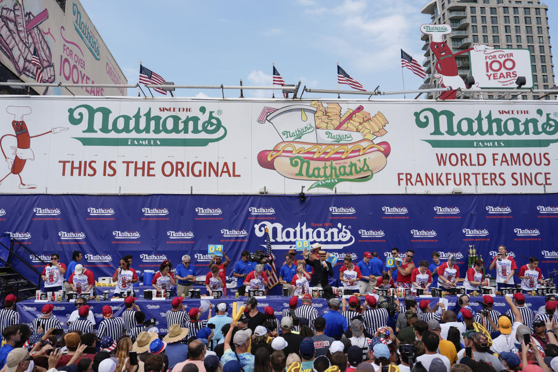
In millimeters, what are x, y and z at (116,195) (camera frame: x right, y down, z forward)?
(-5281, 293, 13461)

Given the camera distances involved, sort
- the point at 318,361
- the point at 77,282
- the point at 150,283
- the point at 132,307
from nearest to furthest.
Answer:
the point at 318,361
the point at 132,307
the point at 77,282
the point at 150,283

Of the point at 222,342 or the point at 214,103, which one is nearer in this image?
the point at 222,342

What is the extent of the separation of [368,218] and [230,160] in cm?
507

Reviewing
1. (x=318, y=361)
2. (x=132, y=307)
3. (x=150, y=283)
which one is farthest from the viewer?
(x=150, y=283)

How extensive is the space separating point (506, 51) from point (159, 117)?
13.3 metres

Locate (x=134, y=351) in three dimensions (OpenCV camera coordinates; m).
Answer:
(-1.77, 2.02, 5.07)

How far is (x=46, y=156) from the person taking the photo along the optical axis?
1383 cm

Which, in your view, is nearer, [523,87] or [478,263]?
[478,263]

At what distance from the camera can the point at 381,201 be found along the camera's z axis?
45.4ft

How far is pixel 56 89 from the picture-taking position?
19.4 metres

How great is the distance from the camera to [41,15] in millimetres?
17703

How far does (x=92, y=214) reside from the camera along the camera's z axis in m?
13.3

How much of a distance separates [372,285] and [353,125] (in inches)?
227

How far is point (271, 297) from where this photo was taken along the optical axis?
9727 millimetres

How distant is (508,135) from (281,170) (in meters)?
8.34

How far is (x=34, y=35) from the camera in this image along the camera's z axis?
17203 mm

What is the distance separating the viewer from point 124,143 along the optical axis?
14.1m

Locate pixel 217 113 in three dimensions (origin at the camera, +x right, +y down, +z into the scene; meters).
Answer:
(-2.14, -2.54, 14.44)

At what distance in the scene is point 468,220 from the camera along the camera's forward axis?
1398 centimetres

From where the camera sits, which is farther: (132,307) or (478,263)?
(478,263)

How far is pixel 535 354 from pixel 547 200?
36.1ft

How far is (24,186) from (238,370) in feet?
40.6
